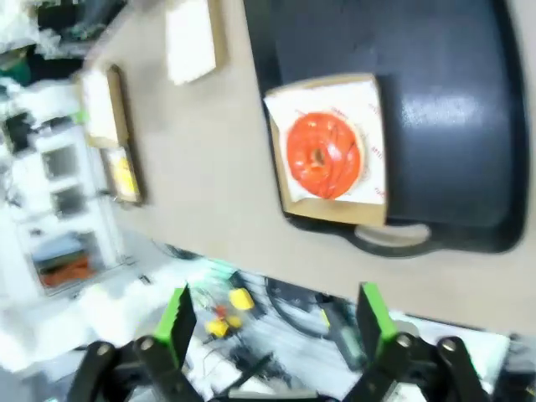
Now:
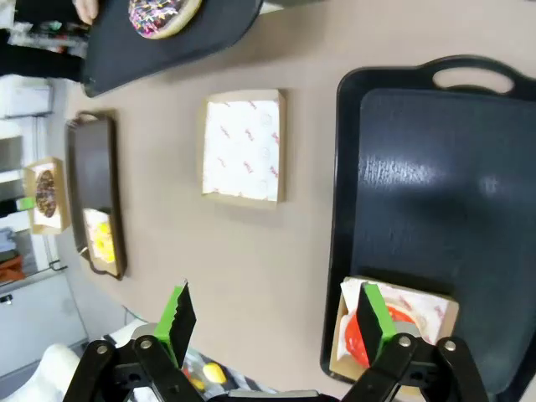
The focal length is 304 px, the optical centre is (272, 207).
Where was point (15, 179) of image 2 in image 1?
[74, 184]
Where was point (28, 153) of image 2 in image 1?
[81, 158]
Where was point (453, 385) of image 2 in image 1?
on the gripper
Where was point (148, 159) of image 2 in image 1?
[144, 85]
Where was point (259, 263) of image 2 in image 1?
[222, 129]
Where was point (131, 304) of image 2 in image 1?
[155, 233]
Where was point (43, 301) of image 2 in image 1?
[114, 294]
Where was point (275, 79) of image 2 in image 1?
out of view
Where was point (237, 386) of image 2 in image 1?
[263, 312]
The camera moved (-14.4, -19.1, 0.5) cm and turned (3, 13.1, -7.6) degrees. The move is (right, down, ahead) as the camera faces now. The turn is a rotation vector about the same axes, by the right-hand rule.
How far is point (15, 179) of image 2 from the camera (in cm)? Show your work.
Match in image 1: (74, 184)
Lens distortion: too large to triangulate
Depth ≈ 288.3 cm
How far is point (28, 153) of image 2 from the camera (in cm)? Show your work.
Match in image 1: (81, 158)
Lens distortion: too large to triangulate
Depth ≈ 299.2 cm
